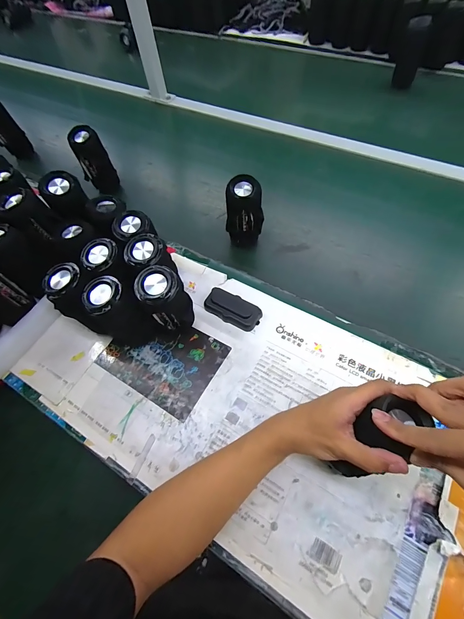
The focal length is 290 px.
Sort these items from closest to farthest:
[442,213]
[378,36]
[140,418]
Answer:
1. [140,418]
2. [442,213]
3. [378,36]

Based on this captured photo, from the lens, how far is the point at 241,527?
1.261 feet

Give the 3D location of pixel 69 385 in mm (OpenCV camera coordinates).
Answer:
(-281, 132, 499)

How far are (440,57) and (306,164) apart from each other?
71.5 cm

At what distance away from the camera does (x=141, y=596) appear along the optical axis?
31.8cm

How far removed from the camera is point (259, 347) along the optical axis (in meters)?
0.507

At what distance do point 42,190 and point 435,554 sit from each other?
2.506ft

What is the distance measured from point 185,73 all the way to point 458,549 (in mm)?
1685

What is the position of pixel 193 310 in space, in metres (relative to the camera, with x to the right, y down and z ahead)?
(-0.071, 0.001, 0.538)

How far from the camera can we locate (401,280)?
2.516 ft

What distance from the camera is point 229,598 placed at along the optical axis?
435mm

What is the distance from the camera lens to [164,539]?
33.6cm

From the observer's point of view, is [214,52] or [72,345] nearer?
[72,345]

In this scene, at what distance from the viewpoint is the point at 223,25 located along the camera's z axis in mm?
1258

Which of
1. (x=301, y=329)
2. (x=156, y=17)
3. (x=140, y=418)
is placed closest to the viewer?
(x=140, y=418)

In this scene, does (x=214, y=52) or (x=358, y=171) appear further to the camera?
(x=214, y=52)

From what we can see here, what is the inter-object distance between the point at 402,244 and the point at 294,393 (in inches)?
21.53

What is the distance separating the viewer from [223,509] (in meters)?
0.353

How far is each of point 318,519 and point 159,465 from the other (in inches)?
9.14

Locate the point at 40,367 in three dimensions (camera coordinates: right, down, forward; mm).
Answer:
(-344, 104, 518)

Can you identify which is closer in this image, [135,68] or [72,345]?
[72,345]

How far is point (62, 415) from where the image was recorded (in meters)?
0.476

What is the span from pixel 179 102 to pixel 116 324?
35.85 inches
